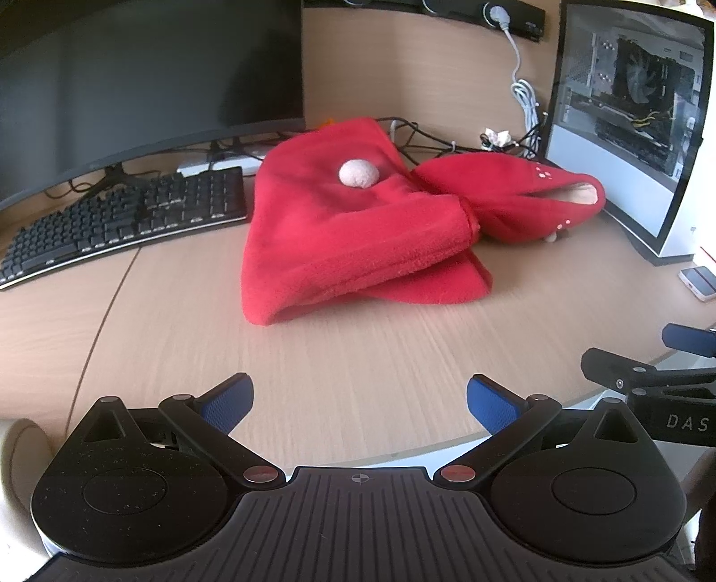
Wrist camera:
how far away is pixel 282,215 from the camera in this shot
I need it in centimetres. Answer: 30.8 cm
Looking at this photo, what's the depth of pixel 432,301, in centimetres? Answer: 27.7 cm
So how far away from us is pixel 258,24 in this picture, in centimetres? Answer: 33.4 cm
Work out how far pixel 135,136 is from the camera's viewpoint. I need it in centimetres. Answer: 36.9 cm
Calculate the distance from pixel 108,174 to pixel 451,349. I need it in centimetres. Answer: 60.9 cm
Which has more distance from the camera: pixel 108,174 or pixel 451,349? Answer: pixel 108,174
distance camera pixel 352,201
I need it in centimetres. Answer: 33.0 cm
